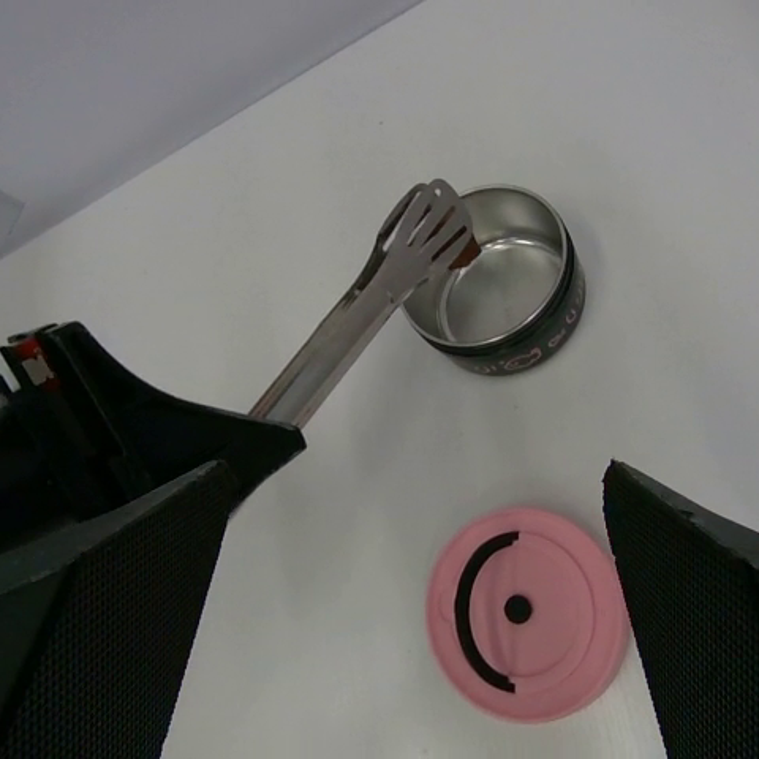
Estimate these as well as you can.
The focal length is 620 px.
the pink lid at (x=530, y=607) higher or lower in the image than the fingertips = Lower.
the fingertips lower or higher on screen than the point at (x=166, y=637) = Higher.
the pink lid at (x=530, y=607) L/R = Right.
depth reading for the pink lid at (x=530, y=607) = 36.3 cm.
